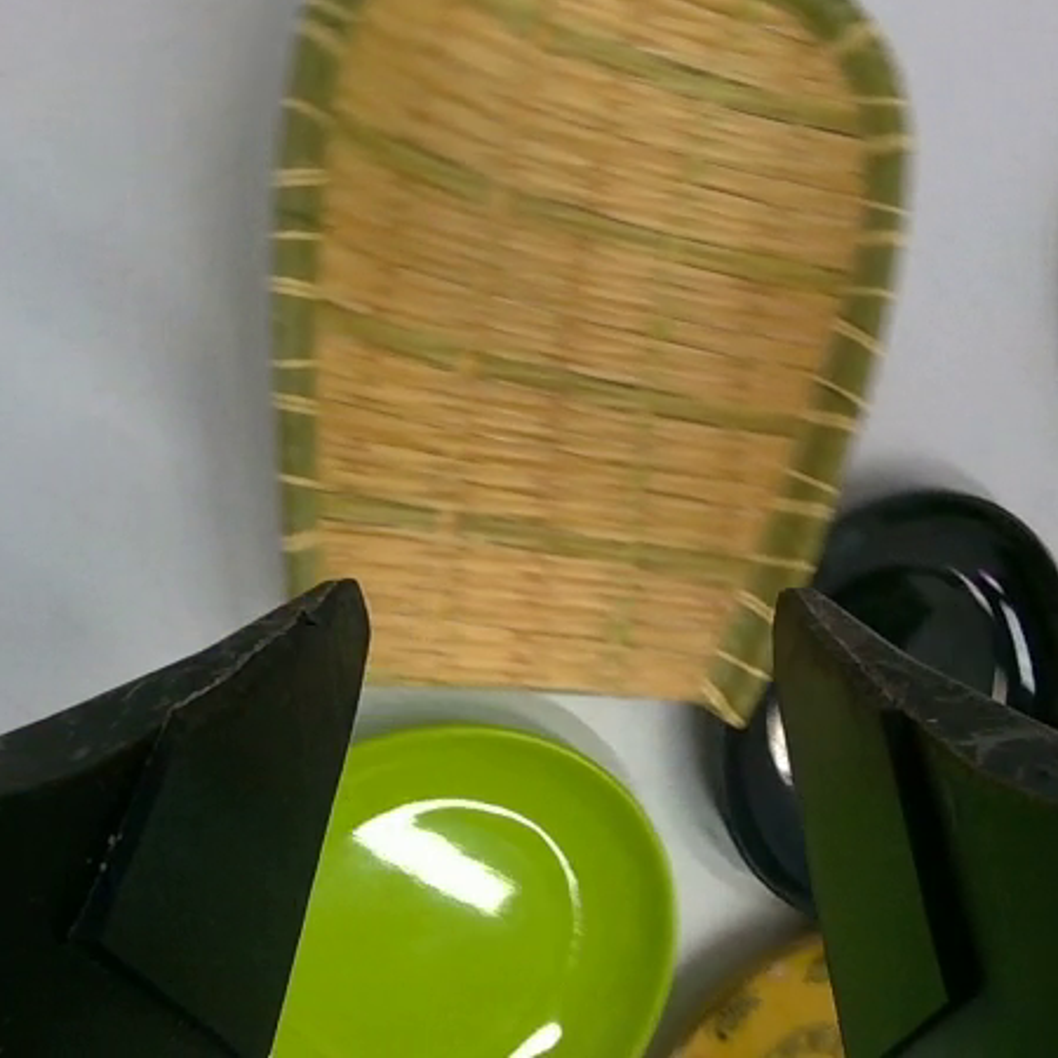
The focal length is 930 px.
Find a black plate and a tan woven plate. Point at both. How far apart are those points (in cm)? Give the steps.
Black plate: at (936, 570), depth ≈ 31.6 cm
Tan woven plate: at (593, 165), depth ≈ 24.8 cm
Gap in the image plane ≈ 16.4 cm
Depth gap = 31.6 - 24.8 = 6.8 cm
Total distance = √(gap in the image plane² + depth gap²) = √(16.4² + 6.8²) = 17.8 cm
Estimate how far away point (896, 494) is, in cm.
29.7
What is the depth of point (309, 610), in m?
0.129
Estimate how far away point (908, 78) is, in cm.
30.0
